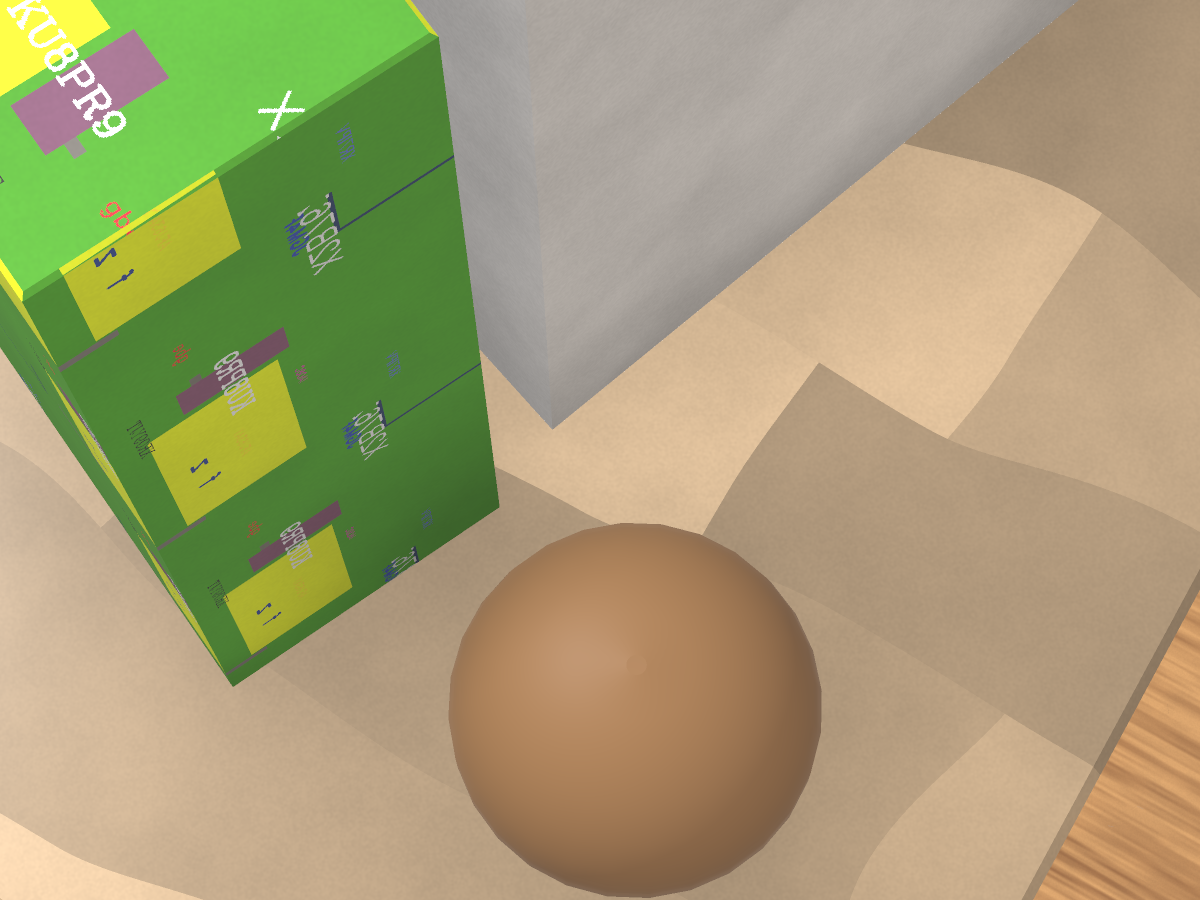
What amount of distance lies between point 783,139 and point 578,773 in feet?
0.406

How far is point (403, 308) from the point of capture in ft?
1.436

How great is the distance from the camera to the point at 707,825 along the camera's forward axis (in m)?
0.489

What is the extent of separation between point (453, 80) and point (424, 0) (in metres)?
0.020

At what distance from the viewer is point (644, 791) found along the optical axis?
484 mm

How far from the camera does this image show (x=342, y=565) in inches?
20.81

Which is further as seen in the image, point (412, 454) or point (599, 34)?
point (412, 454)

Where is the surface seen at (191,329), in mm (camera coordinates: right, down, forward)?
(-56, -16, 394)

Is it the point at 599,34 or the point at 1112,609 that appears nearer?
the point at 599,34

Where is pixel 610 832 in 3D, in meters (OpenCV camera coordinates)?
(0.002, 0.065, 0.488)

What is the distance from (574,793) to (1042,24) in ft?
0.664

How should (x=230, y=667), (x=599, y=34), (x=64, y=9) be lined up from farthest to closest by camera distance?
(x=230, y=667) → (x=599, y=34) → (x=64, y=9)

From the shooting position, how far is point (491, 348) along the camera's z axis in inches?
22.13

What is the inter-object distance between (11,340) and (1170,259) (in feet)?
0.769

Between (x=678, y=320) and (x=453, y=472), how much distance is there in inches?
2.73

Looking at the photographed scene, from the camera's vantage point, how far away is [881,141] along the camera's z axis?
0.573 meters

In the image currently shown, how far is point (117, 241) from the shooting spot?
0.356m

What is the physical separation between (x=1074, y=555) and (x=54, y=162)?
0.262m

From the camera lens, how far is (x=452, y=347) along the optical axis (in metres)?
0.466

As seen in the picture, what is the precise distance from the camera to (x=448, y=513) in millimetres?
543

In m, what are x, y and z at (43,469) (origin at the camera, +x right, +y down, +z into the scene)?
(-0.109, 0.004, 0.565)

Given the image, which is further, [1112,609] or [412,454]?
[1112,609]

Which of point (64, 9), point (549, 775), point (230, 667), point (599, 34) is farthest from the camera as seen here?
point (230, 667)
